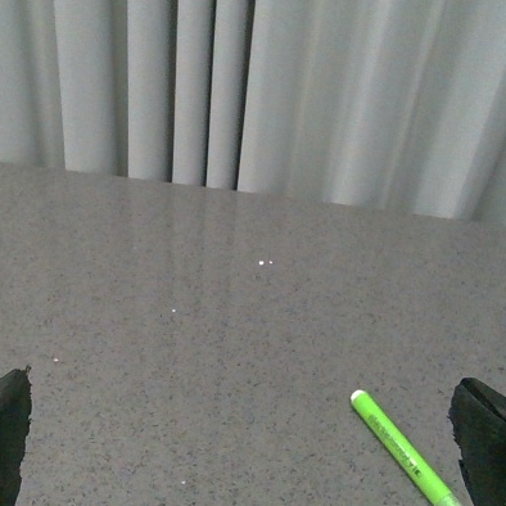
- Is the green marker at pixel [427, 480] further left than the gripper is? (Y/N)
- N
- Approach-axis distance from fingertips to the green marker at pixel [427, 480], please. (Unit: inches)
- Close to 5.8 in.
